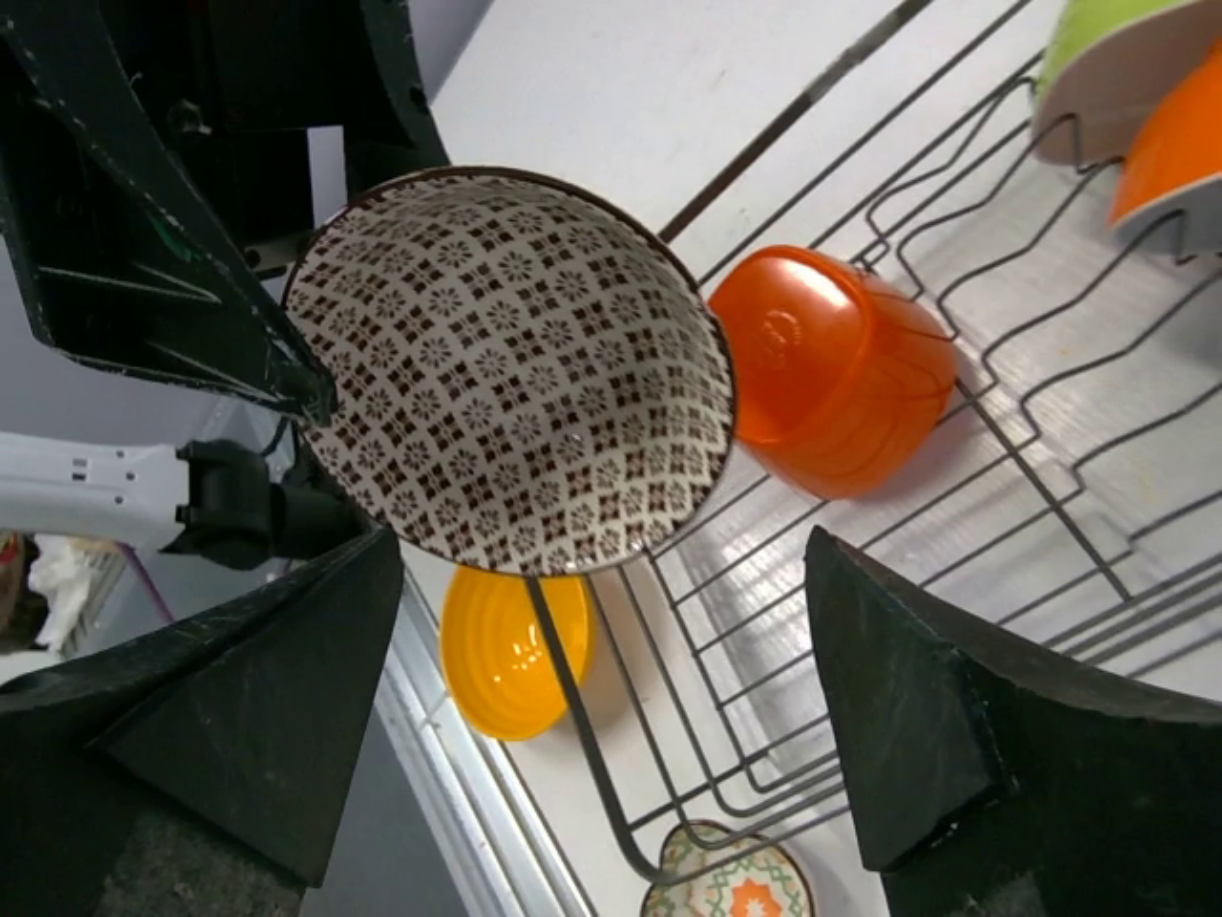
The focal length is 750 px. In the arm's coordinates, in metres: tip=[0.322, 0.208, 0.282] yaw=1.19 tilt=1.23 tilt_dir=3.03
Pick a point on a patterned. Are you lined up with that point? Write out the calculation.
Patterned: at (527, 358)
Where the gripper would land if lowered vertically: (950, 613)
Error right in the image ≈ -0.051 m
Error up in the image ≈ 0.063 m
Image right, in the arm's axes = (cos(yaw), sin(yaw)) = (cos(1.19), sin(1.19)) = (0.372, 0.928)
Image up, in the arm's axes = (-sin(yaw), cos(yaw)) = (-0.928, 0.372)
Move = error right × image right + error up × image up = -0.051 × (0.372, 0.928) + 0.063 × (-0.928, 0.372) = (-0.077, -0.024) m
Goal = tip + move = (0.322, 0.208) + (-0.077, -0.024) = (0.245, 0.184) m
Distance to move = √((-0.077)² + (-0.024)²) = 0.081 m
Lined up (within 0.02 m)? 0.081 ≥ 0.02, so no
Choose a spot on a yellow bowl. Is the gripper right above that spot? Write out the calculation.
Yellow bowl: at (499, 669)
Where the gripper would land if lowered vertically: (950, 613)
Error right in the image ≈ -0.278 m
Error up in the image ≈ -0.029 m
Image right, in the arm's axes = (cos(yaw), sin(yaw)) = (cos(1.19), sin(1.19)) = (0.372, 0.928)
Image up, in the arm's axes = (-sin(yaw), cos(yaw)) = (-0.928, 0.372)
Move = error right × image right + error up × image up = -0.278 × (0.372, 0.928) + (-0.029) × (-0.928, 0.372) = (-0.077, -0.269) m
Goal = tip + move = (0.322, 0.208) + (-0.077, -0.269) = (0.245, -0.061) m
Distance to move = √((-0.077)² + (-0.269)²) = 0.280 m
Lined up (within 0.02 m)? 0.280 ≥ 0.02, so no
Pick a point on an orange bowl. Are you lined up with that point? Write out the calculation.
Orange bowl: at (842, 363)
Where the gripper would land if lowered vertically: (950, 613)
Error right in the image ≈ -0.008 m
Error up in the image ≈ 0.096 m
Image right, in the arm's axes = (cos(yaw), sin(yaw)) = (cos(1.19), sin(1.19)) = (0.372, 0.928)
Image up, in the arm's axes = (-sin(yaw), cos(yaw)) = (-0.928, 0.372)
Move = error right × image right + error up × image up = -0.008 × (0.372, 0.928) + 0.096 × (-0.928, 0.372) = (-0.092, 0.028) m
Goal = tip + move = (0.322, 0.208) + (-0.092, 0.028) = (0.230, 0.236) m
Distance to move = √((-0.092)² + 0.028²) = 0.096 m
Lined up (within 0.02 m)? 0.096 ≥ 0.02, so no
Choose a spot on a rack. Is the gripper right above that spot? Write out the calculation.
Rack: at (1058, 501)
Where the gripper would land if lowered vertically: (950, 613)
Error right in the image ≈ 0.052 m
Error up in the image ≈ 0.048 m
Image right, in the arm's axes = (cos(yaw), sin(yaw)) = (cos(1.19), sin(1.19)) = (0.372, 0.928)
Image up, in the arm's axes = (-sin(yaw), cos(yaw)) = (-0.928, 0.372)
Move = error right × image right + error up × image up = 0.052 × (0.372, 0.928) + 0.048 × (-0.928, 0.372) = (-0.025, 0.066) m
Goal = tip + move = (0.322, 0.208) + (-0.025, 0.066) = (0.297, 0.274) m
Distance to move = √((-0.025)² + 0.066²) = 0.071 m
Lined up (within 0.02 m)? 0.071 ≥ 0.02, so no
